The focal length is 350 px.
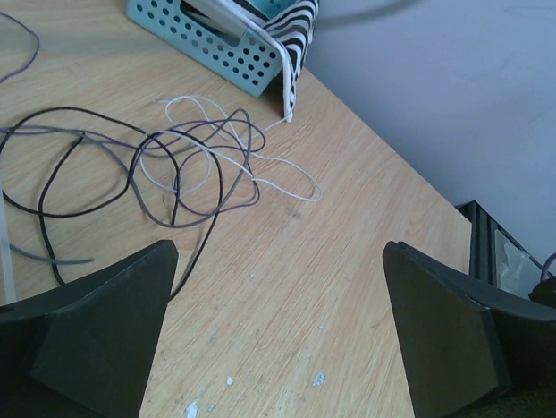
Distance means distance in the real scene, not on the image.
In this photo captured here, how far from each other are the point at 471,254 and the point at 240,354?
0.452 metres

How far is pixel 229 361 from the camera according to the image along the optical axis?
10.63 inches

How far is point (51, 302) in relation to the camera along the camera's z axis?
80 millimetres

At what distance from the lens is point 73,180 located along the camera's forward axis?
0.282 m

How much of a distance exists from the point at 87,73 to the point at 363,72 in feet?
1.529

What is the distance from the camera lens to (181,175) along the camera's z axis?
34.3 centimetres

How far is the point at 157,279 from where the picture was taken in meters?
0.128

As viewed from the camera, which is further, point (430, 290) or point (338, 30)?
point (338, 30)

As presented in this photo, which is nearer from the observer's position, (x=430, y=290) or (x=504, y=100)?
(x=430, y=290)

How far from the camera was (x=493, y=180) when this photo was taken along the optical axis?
645 millimetres

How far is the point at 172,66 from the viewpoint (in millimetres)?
424

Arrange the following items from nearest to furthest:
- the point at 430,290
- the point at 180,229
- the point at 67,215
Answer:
the point at 430,290
the point at 67,215
the point at 180,229

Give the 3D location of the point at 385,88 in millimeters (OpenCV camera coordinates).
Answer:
(196, -220, 637)

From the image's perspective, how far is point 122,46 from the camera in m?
0.396

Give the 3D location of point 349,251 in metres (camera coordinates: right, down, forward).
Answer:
(0.085, 0.050, 0.415)

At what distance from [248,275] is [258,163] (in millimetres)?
146

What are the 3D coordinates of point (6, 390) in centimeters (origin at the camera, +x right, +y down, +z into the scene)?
(-4.9, 3.3, 6.2)

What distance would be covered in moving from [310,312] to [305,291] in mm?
22

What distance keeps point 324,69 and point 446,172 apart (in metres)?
0.306

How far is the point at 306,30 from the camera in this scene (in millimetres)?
478

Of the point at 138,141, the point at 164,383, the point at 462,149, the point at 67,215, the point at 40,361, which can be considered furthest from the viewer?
the point at 462,149

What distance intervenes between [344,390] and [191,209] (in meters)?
0.214
